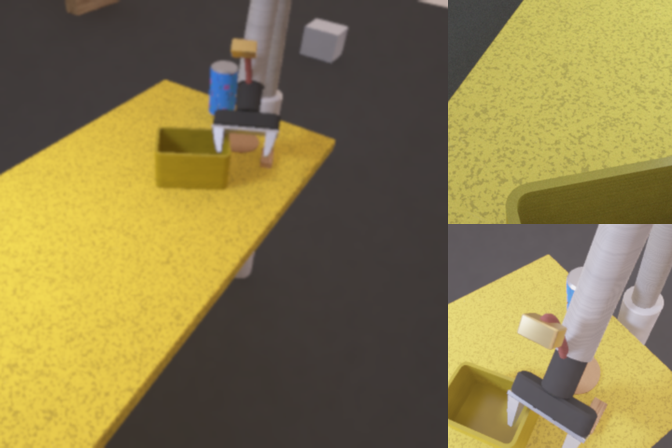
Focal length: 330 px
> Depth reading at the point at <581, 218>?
21.7 cm.
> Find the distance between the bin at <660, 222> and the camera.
25.6 cm.
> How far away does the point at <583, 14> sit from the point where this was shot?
48.6 cm.
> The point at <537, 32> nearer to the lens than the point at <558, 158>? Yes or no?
No.
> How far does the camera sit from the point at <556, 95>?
35.9 cm.
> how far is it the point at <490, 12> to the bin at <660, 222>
182.7 cm.
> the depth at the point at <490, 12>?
189.6 cm.
